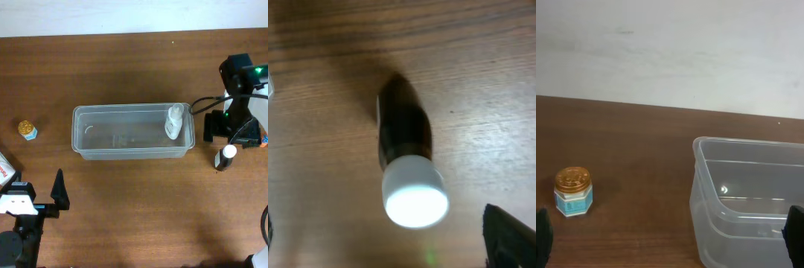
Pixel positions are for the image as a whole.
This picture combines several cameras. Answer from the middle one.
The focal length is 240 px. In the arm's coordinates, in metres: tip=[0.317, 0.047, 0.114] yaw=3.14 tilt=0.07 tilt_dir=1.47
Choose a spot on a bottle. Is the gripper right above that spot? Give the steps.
Bottle: pixel (406, 161)
Spot straight below the gripper: (369, 102)
Error right in the image ≈ 0.018 m
Error up in the image ≈ 0.008 m, ignoring height (the point only appears below the landing spot because of the viewpoint)
Image right, in the arm's axes = (cos(yaw), sin(yaw)) = (cos(3.14), sin(3.14)) = (-1.000, 0.002)
Image up, in the arm's axes = (-sin(yaw), cos(yaw)) = (-0.002, -1.000)
Move = error right × image right + error up × image up = 0.018 × (-1.000, 0.002) + 0.008 × (-0.002, -1.000) = (-0.018, -0.008) m
Target = tip + move = (0.317, 0.047) + (-0.018, -0.008) = (0.299, 0.039) m
Distance to move = √((-0.018)² + (-0.008)²) = 0.01970 m
Lined up (within 0.02 m)? 0.01970 < 0.02, so yes
